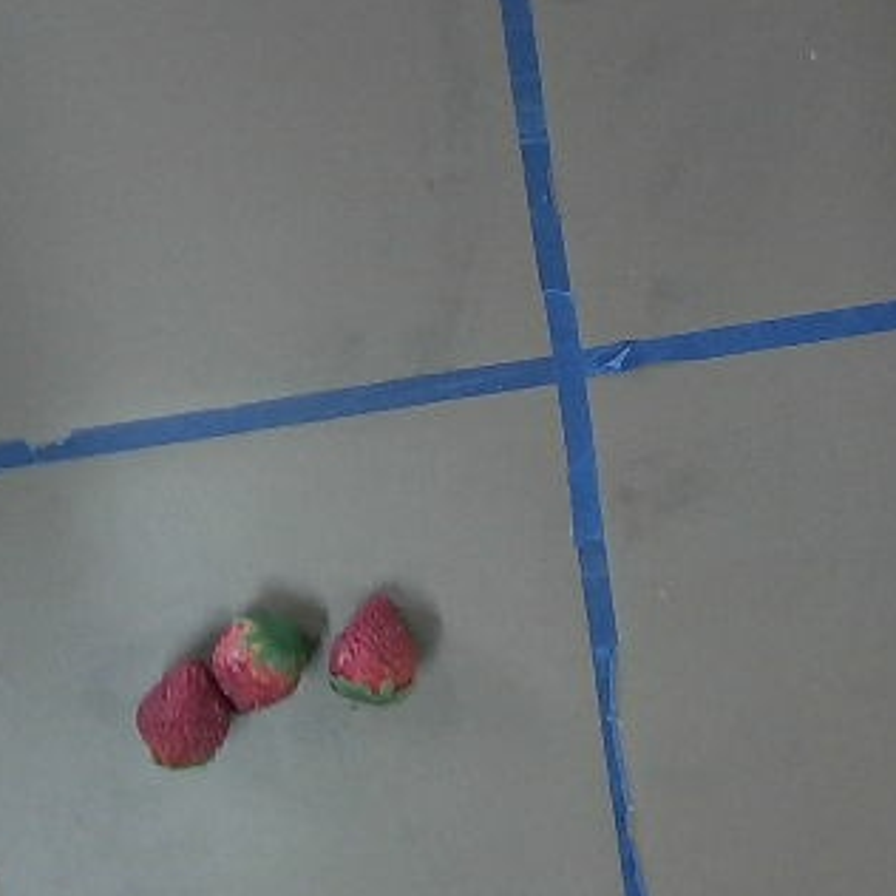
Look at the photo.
From the lens, the strawberry located at <372, 659> is about 17.4 inches away.
Edge to edge, the strawberry located at <372, 659> spans 1.2 inches.
